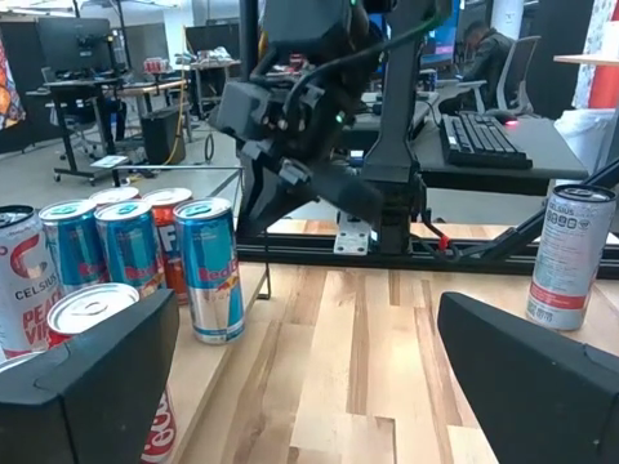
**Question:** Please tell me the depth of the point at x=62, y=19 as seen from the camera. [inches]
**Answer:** 132.7 in

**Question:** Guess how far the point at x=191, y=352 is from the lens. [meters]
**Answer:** 0.393 m

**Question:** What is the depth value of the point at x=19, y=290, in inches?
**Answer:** 12.0 in

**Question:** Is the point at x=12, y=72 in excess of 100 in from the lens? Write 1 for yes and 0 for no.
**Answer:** 1

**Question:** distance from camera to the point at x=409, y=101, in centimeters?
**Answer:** 55.1 cm

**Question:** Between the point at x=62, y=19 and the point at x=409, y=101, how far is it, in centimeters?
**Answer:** 395.6 cm

